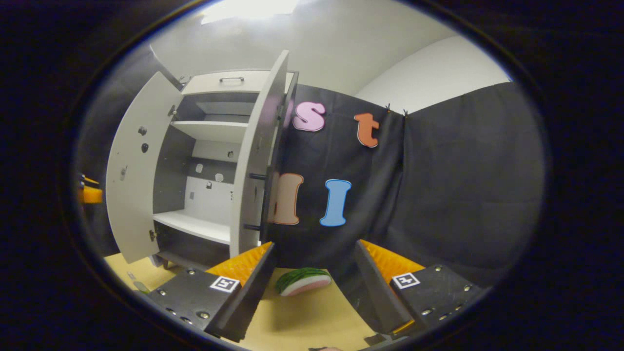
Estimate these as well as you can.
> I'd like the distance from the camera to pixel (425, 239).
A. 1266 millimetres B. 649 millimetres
B. 649 millimetres
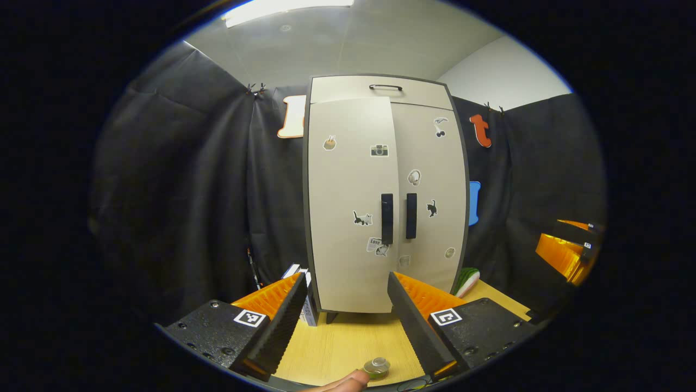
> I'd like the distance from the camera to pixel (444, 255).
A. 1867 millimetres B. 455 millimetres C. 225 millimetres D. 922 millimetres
B. 455 millimetres
